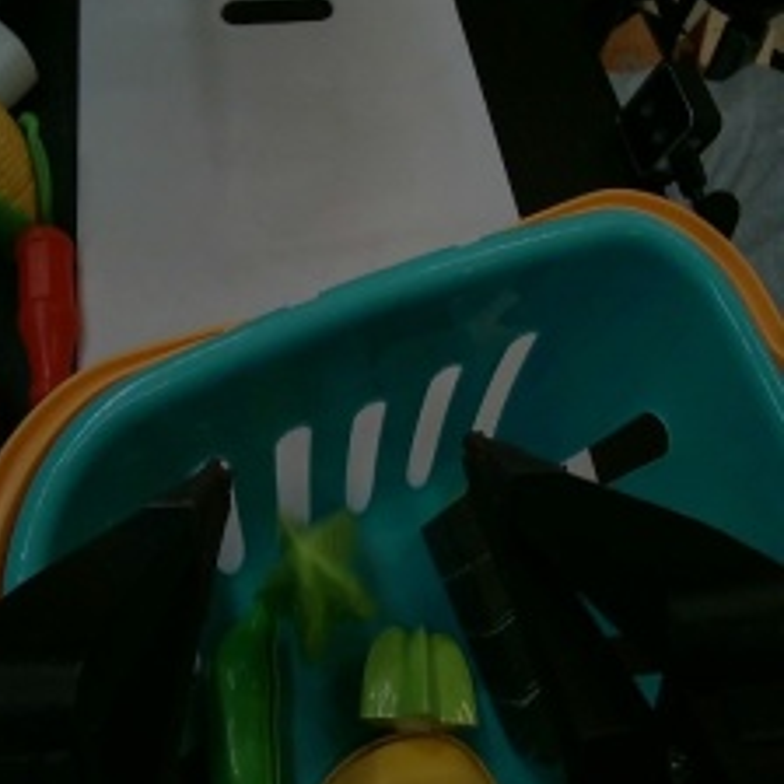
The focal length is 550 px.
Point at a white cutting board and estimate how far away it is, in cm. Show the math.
Location: (229, 173)
Edges: (80, 175), (466, 60)
Size in pixels = √((466 − 80)² + (175 − 60)²) = 403 px
Physical size ≈ 28.1 cm
Depth = focal length × physical size ÷ size in pixels = 550 × 28.1 ÷ 403 = 38.3 cm
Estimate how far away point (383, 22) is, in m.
0.42
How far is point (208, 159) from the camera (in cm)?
36.0
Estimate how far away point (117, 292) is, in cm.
32.1
